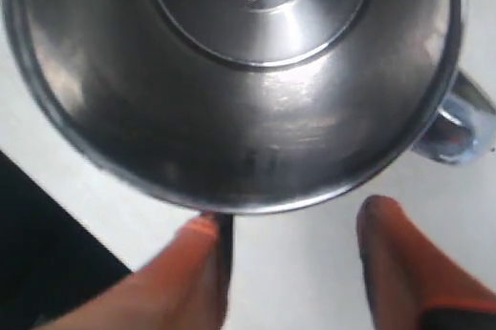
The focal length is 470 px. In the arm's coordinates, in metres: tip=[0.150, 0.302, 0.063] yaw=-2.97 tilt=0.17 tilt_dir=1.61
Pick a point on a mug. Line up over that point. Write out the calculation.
Mug: at (239, 42)
Where the gripper would land: (306, 98)
Gap right in the image: about -0.024 m
Gap up in the image: about 0.024 m
Image right, in the arm's axes = (cos(yaw), sin(yaw)) = (cos(-2.97), sin(-2.97)) = (-0.985, -0.171)
Image up, in the arm's axes = (-sin(yaw), cos(yaw)) = (0.171, -0.985)
Move = gap right * image right + gap up * image up = -0.024 * (-0.985, -0.171) + 0.024 * (0.171, -0.985) = (0.028, -0.020) m
New position = tip + move = (0.150, 0.302) + (0.028, -0.020) = (0.178, 0.282) m
Distance to move = sqrt(0.028^2 + (-0.020)^2) = 0.034 m
Already lined up (within 0.02 m)? 0.034 >= 0.02, so no
